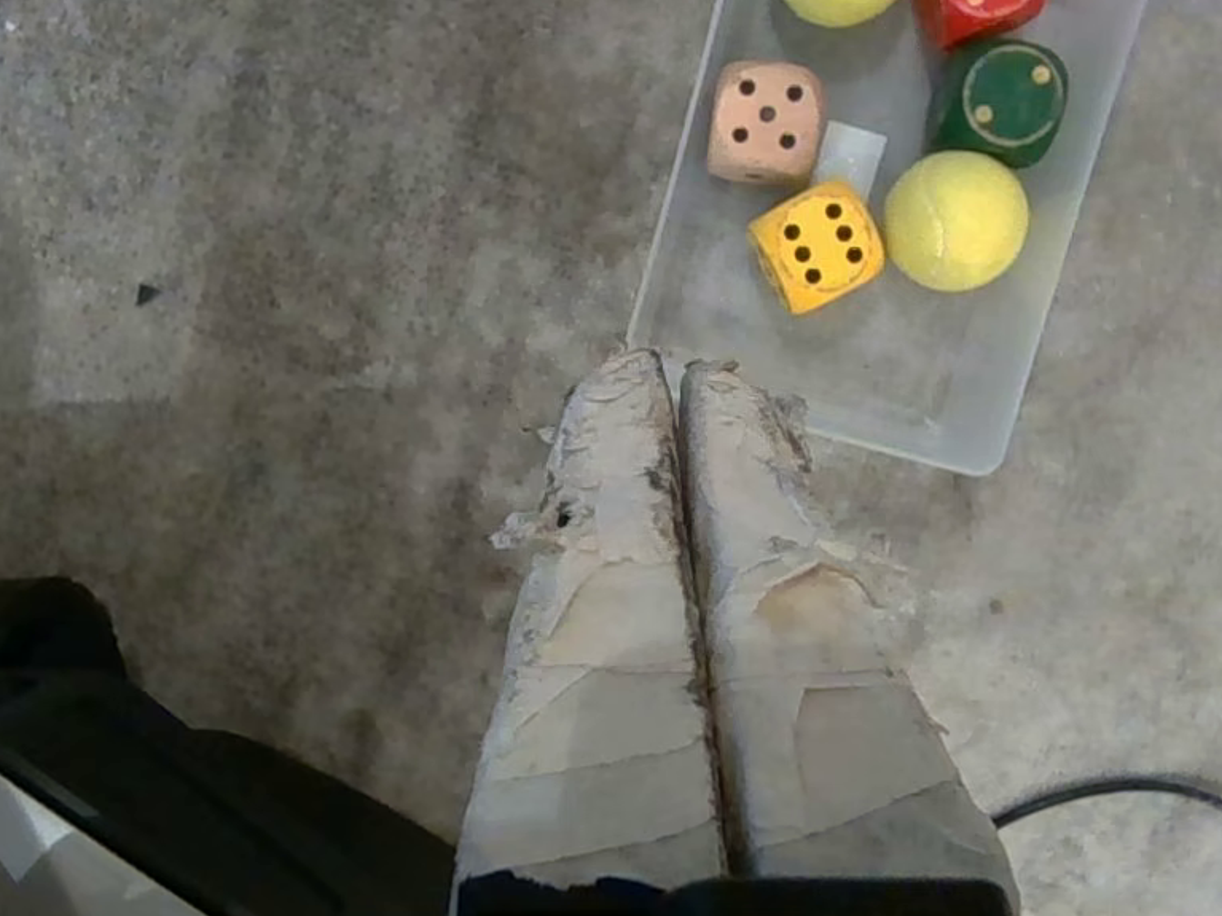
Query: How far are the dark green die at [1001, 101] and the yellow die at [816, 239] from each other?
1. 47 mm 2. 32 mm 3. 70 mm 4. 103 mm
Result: 4. 103 mm
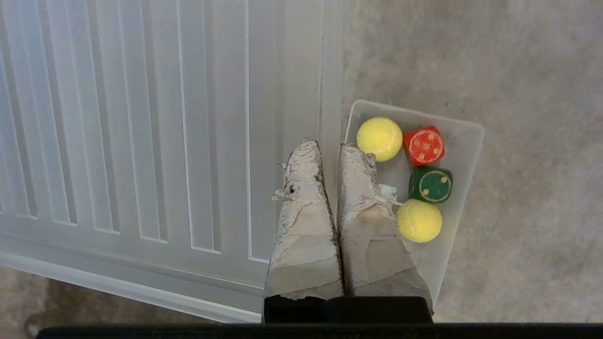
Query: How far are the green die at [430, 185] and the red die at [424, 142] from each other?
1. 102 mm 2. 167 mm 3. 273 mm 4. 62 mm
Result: 4. 62 mm
